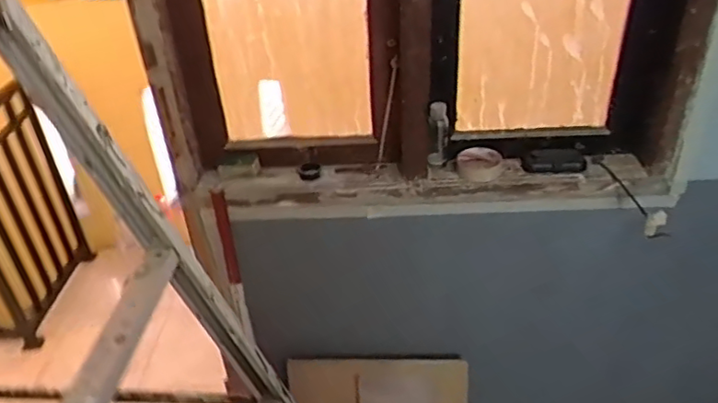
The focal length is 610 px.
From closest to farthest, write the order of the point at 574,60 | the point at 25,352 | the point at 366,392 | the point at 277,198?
1. the point at 574,60
2. the point at 277,198
3. the point at 366,392
4. the point at 25,352

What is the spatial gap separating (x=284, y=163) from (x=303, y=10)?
0.276 metres

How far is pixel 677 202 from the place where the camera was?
40.53 inches

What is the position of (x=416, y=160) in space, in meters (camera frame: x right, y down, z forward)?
(0.103, -0.073, 1.086)

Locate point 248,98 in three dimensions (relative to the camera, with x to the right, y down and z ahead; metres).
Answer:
(-0.198, -0.183, 1.086)

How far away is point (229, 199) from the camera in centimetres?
110.9

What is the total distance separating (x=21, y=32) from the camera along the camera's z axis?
51.0cm

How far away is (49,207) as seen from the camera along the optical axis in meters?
2.412

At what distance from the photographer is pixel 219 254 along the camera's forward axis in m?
1.144

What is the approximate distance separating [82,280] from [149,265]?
7.123 feet

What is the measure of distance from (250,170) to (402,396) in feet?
1.906

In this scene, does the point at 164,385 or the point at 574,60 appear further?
the point at 164,385

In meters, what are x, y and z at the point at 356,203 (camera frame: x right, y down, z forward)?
(-0.004, 0.004, 1.120)

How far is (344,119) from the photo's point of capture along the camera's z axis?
110.1 cm

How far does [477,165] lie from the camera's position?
1.076 metres

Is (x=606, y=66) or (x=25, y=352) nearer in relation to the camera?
(x=606, y=66)

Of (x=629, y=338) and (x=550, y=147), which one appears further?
(x=629, y=338)

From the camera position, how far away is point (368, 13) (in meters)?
0.989

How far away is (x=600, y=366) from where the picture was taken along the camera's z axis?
1.430 meters

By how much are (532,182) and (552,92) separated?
164 mm

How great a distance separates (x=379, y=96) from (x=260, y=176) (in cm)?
26.0

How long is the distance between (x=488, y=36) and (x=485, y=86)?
9.3 cm

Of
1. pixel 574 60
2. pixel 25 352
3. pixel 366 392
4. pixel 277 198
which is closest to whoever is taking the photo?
pixel 574 60
